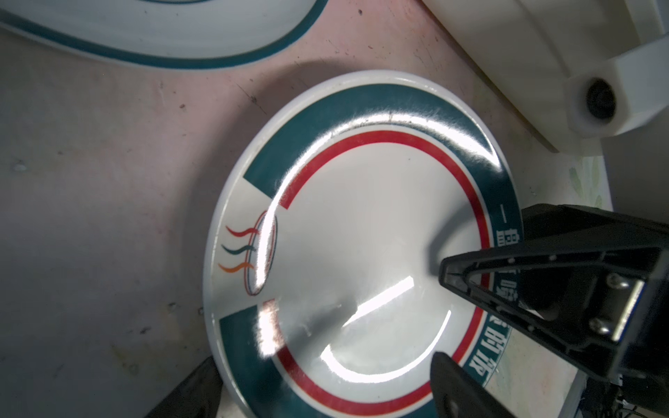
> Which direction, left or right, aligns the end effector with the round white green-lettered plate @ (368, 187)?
Right
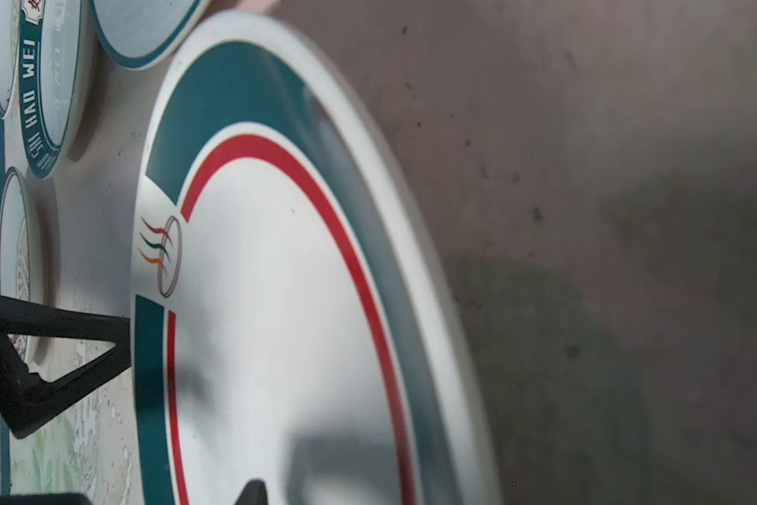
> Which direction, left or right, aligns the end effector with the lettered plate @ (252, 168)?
Left
